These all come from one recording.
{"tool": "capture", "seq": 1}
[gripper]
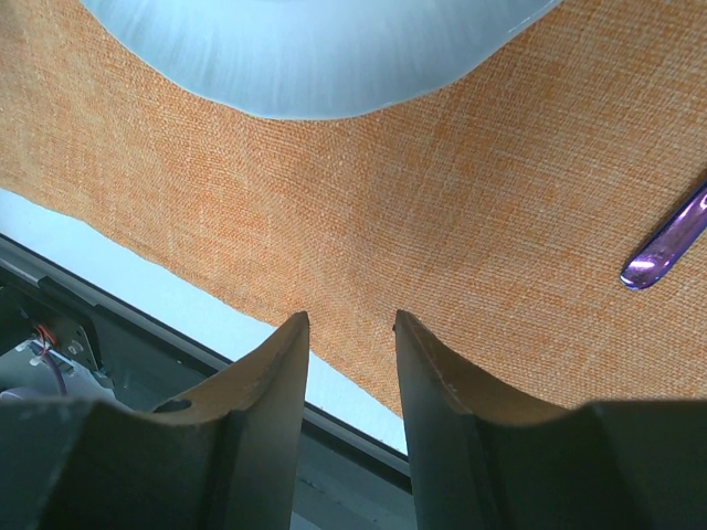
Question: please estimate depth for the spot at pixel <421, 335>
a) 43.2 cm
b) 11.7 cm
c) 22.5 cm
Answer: b

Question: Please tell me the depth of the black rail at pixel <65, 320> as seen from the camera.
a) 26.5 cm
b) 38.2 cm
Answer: b

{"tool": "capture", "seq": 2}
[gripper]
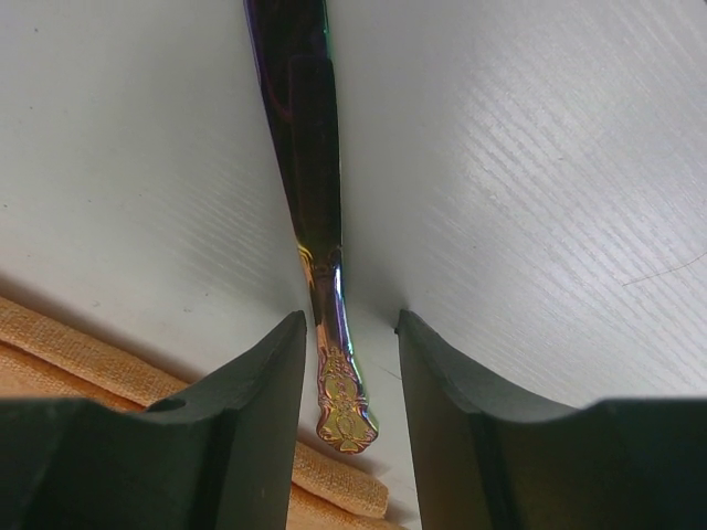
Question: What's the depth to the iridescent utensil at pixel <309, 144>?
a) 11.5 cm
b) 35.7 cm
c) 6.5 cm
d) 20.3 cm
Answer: a

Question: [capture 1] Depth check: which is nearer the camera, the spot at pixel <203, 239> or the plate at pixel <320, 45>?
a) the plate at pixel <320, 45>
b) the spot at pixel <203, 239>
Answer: a

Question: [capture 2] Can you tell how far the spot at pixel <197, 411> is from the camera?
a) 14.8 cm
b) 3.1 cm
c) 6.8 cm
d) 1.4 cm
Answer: c

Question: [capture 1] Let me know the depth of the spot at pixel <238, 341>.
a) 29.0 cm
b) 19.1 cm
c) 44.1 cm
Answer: a

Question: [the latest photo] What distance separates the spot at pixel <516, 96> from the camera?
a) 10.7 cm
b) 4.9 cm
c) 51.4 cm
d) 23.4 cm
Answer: a

